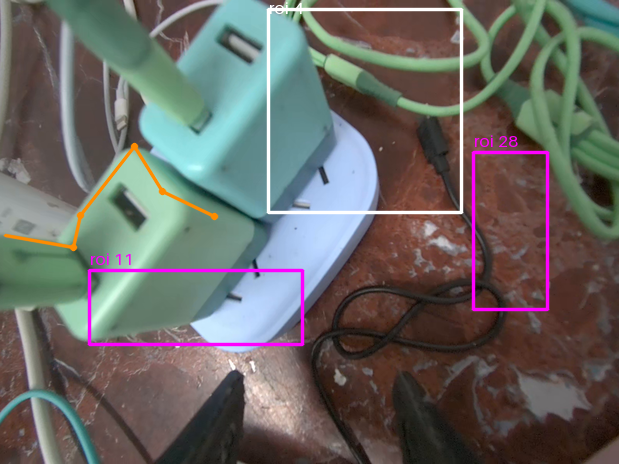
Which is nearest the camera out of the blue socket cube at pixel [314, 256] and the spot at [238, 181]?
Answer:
the spot at [238, 181]
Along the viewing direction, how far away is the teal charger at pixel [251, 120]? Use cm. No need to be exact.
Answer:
6 cm
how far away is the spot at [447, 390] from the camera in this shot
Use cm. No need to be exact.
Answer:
10 cm
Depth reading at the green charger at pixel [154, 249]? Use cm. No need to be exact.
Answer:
6 cm
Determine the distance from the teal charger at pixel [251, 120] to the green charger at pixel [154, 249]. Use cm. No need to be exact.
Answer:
3 cm
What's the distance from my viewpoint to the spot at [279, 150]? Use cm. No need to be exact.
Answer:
7 cm
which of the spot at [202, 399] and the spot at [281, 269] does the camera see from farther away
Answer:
the spot at [202, 399]
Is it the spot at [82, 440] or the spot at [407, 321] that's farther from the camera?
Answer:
the spot at [82, 440]
